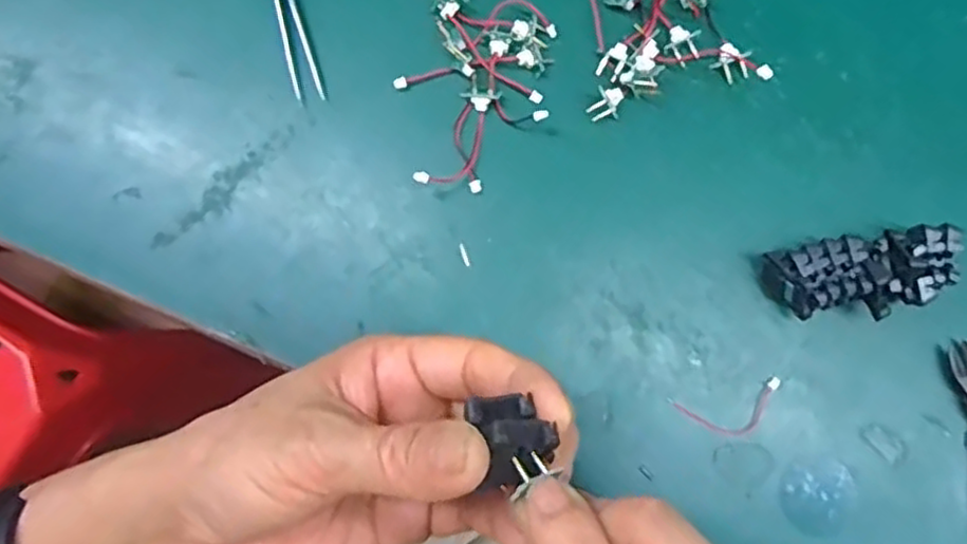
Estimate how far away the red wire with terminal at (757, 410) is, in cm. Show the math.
Edge pixels: (672, 406), (780, 379)
Actual size ≈ 4.3 cm
Size in pixels = √((780 − 672)² + (406 − 379)²) = 111 px
Focal length ≈ 740 px
Depth = focal length × actual size / size in pixels = 740 × 4.3 / 111 = 28.7 cm
